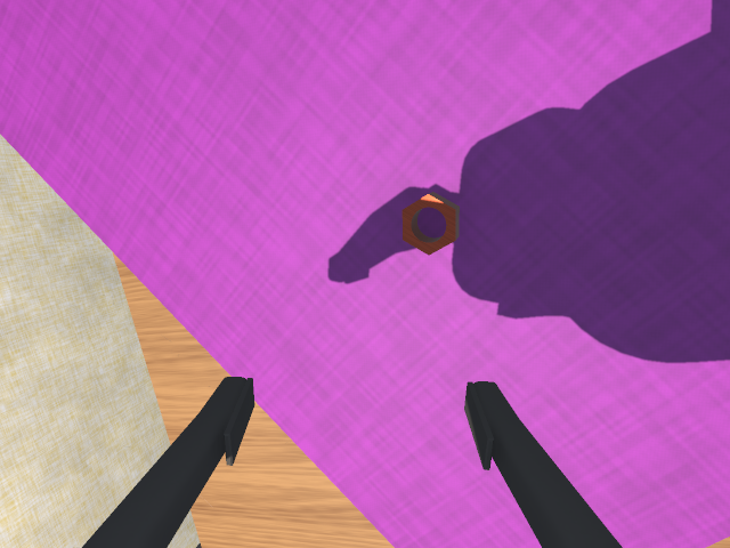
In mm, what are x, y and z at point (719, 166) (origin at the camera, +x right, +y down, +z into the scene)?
(109, -33, 144)

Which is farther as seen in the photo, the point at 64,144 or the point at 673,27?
the point at 64,144

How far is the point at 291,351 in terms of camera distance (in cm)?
21.3

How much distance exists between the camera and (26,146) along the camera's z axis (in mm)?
235

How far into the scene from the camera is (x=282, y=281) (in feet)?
0.68

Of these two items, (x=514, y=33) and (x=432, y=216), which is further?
(x=432, y=216)

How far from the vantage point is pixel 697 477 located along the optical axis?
0.554 ft

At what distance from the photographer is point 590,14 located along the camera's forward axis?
5.74 inches

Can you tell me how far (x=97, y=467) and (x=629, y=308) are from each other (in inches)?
25.27

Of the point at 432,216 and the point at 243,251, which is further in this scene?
the point at 243,251

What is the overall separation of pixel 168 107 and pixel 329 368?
13.4 cm

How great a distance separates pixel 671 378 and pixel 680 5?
0.12m

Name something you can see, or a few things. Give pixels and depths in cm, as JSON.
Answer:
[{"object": "nut", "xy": [415, 232], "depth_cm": 17.4}]

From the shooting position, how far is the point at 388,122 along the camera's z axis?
0.17 meters

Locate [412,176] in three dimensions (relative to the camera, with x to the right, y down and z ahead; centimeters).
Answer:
(1.8, -3.7, 17.6)

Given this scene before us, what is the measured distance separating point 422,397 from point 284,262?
0.08m

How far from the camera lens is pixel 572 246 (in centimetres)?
16.4

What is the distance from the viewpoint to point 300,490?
23.3cm
